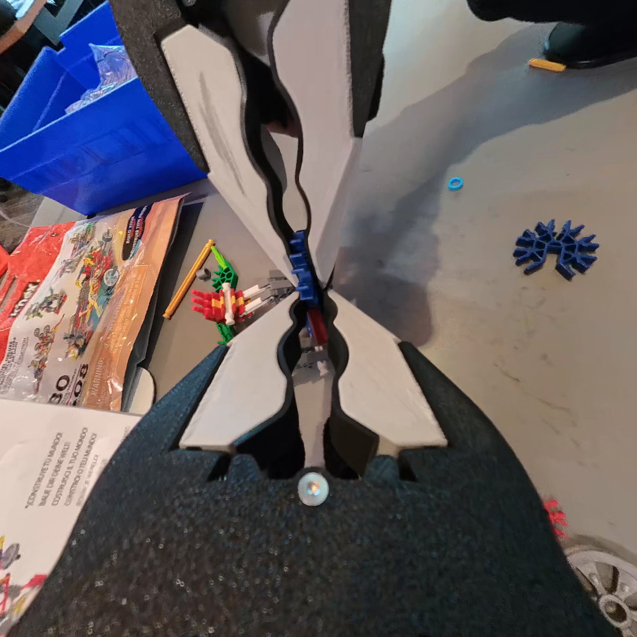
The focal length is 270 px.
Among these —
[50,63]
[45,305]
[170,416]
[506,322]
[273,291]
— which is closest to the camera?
[170,416]

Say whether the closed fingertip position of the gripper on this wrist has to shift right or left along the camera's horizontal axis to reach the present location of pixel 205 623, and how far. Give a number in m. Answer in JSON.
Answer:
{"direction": "left", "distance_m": 0.016}

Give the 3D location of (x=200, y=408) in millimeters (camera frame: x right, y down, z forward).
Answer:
(-32, 24, 72)

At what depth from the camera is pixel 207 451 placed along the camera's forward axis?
6.2cm

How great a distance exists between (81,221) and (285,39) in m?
0.448

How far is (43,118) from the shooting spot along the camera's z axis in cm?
34.5

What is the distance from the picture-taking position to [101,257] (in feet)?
1.033

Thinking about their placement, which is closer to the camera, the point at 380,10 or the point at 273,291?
the point at 380,10

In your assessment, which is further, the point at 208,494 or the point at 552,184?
the point at 552,184

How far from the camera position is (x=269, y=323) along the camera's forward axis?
0.343ft

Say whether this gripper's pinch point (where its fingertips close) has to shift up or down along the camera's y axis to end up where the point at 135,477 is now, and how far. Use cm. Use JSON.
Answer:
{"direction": "down", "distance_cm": 4.9}

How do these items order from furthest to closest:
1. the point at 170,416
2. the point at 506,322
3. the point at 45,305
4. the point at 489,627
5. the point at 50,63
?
the point at 50,63
the point at 45,305
the point at 506,322
the point at 170,416
the point at 489,627

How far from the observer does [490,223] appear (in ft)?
0.583

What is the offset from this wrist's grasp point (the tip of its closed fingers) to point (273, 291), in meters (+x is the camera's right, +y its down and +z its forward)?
(-0.032, -0.004, 0.039)

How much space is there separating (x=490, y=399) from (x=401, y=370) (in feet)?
0.321

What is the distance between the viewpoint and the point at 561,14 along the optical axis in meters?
0.164

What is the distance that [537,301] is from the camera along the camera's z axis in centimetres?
15.4

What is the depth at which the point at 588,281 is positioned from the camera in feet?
0.487

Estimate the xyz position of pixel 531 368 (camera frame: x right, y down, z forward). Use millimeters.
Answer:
(116, 27, 145)

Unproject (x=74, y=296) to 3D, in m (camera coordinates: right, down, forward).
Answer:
(-0.285, -0.026, 0.312)

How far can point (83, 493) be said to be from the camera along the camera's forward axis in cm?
10.5

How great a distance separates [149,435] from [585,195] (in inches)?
9.75

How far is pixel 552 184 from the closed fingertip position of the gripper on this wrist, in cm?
16.7

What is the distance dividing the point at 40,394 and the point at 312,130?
37.0 cm

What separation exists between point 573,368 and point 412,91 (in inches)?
10.02

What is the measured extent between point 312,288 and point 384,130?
19.9 centimetres

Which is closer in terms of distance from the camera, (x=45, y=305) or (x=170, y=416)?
(x=170, y=416)
